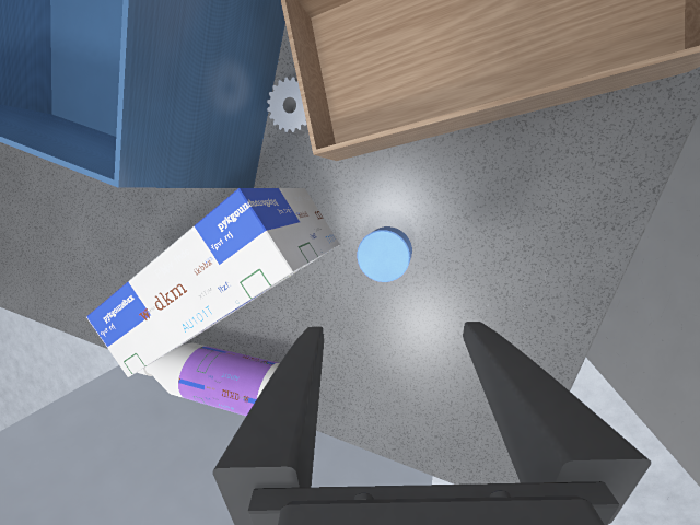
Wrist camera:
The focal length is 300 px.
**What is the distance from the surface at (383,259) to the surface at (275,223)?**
8.4 cm

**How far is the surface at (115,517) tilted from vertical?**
0 deg

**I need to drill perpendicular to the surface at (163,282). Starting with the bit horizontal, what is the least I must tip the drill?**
90 deg

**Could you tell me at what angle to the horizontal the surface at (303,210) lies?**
90 deg

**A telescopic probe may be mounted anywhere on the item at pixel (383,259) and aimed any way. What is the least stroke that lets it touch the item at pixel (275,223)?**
2.1 cm

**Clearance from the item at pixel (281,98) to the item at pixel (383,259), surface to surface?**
9.2 cm

